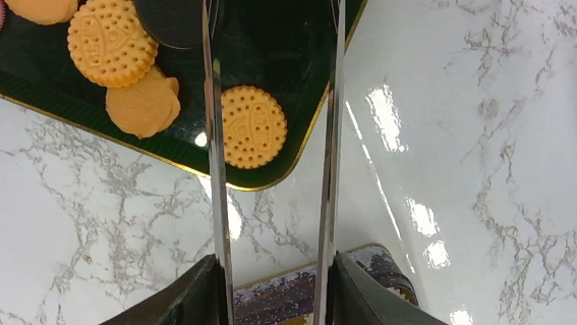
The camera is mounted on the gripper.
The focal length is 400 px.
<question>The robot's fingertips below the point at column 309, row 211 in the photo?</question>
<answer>yes</answer>
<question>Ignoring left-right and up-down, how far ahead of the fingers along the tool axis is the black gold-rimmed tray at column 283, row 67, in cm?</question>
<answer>13.3</answer>
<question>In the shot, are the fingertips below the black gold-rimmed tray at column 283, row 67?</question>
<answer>yes</answer>
